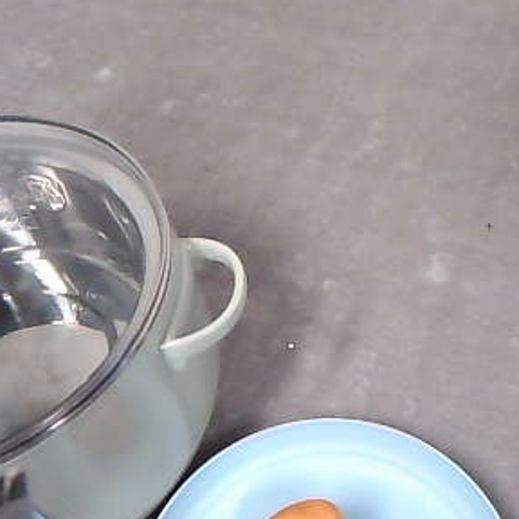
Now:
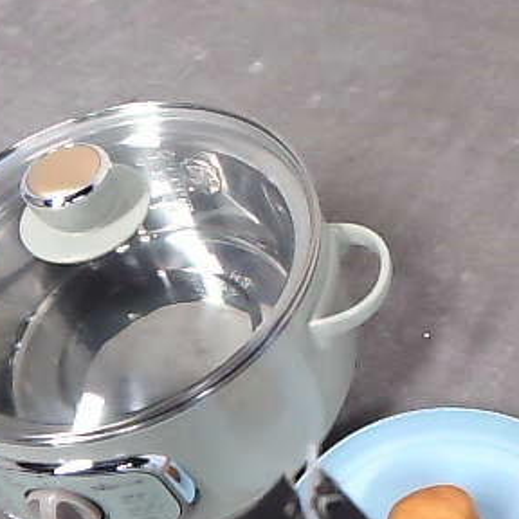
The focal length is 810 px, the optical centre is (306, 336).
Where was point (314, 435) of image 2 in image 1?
[179, 457]
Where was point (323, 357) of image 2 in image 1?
[181, 378]
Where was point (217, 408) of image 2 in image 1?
[71, 439]
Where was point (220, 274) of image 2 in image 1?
[71, 294]
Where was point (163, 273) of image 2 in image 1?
[8, 296]
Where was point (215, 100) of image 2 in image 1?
[61, 109]
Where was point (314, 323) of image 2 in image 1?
[167, 345]
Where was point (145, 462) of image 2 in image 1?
out of view
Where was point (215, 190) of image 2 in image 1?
[58, 206]
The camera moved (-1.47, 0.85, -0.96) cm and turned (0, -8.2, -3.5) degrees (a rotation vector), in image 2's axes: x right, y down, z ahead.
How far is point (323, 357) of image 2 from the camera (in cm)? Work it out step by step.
Same point in image 1: (181, 378)
Lens distortion: small
Without the rotation = (181, 378) rotated by (0, 8.2, 3.5) degrees = (296, 373)
Shift in x = 296 - 323 = -27 px
Pixels from centre = 296 - 306 = -10 px
Depth = (focal length * move right - pixels from centre * move ahead) / shift = (810 * (-1.47) - (-10) * (-0.96)) / (-27) = (-1190.7 - 9.6) / (-27) = -1200.3 / (-27) = 44.5 cm
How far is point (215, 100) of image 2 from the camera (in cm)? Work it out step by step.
Same point in image 1: (61, 109)
Lens distortion: small
Without the rotation = (61, 109) rotated by (0, 8.2, 3.5) degrees = (197, 105)
Shift in x = 197 - 215 = -18 px
Pixels from centre = 197 - 306 = -109 px
Depth = (focal length * move right - pixels from centre * move ahead) / shift = (810 * (-1.47) - (-109) * (-0.96)) / (-18) = (-1190.7 - 104.64) / (-18) = -1295.34 / (-18) = 72.0 cm
